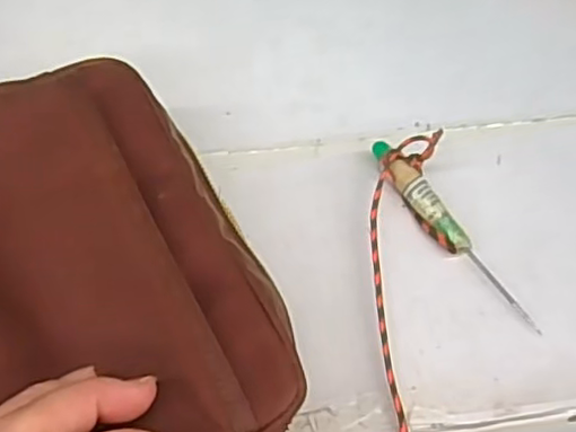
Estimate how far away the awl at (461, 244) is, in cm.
34.5
